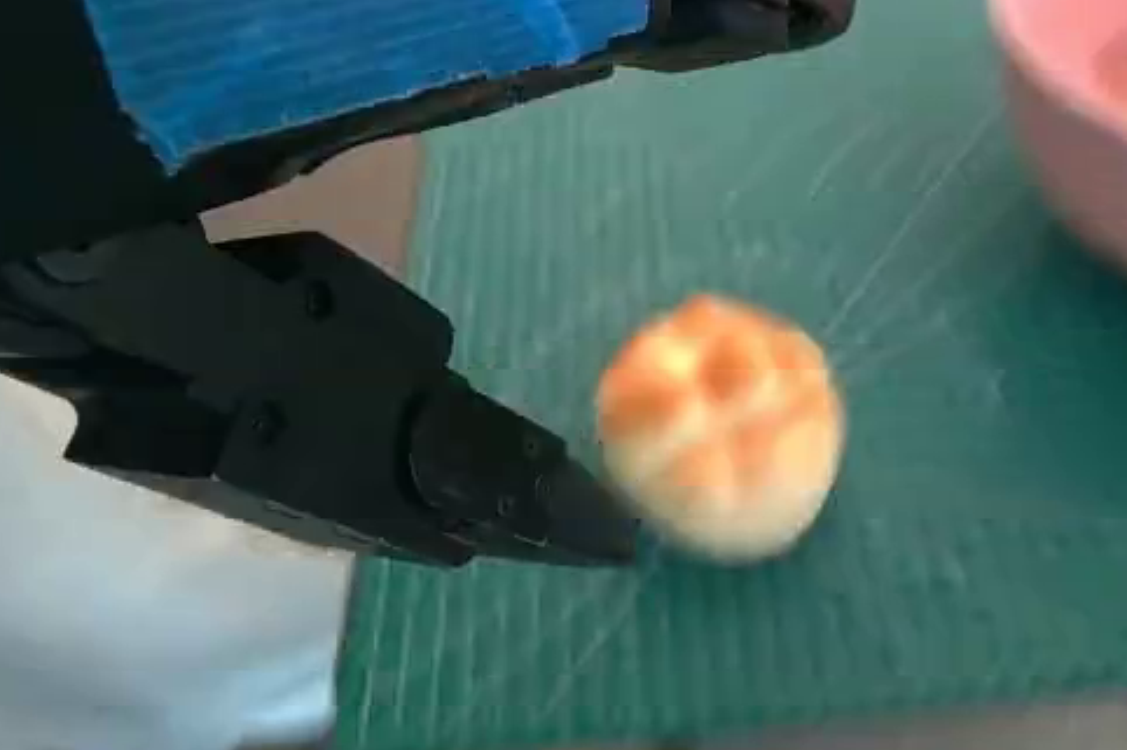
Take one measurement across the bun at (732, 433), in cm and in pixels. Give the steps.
Actual size: about 7.3 cm
Opposite edges: (603, 369), (833, 484)
Size in the image = sqrt((833 - 603)^2 + (484 - 369)^2) = 257 px
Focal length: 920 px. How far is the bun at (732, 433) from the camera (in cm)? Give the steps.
Depth = focal length * actual size / size in the image = 920 * 7.3 / 257 = 26.1 cm
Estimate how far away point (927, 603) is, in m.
0.27
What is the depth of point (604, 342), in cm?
33.9
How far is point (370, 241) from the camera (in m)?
0.38
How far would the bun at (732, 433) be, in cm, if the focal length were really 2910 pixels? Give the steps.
Depth = focal length * actual size / size in the image = 2910 * 7.3 / 257 = 82.7 cm
